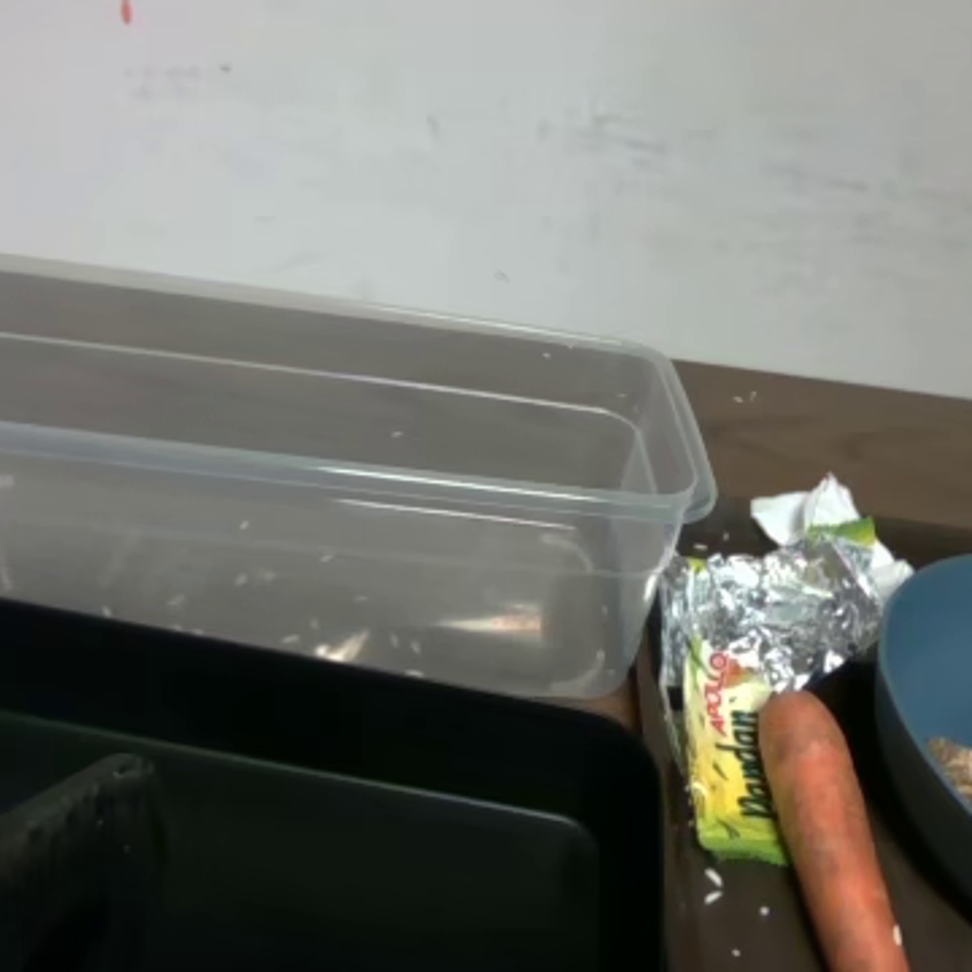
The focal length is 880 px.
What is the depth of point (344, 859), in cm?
26.0
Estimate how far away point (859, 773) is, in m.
0.325
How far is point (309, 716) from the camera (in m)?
0.276
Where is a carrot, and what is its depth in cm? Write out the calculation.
Location: (808, 768)
Edge pixels: (786, 847), (867, 826)
Apparent size = √((867 - 786)² + (847 - 826)²) = 84 px
Physical size ≈ 2.6 cm
Distance = focal length · physical size / apparent size = 880 · 2.6 / 84 = 27.2 cm
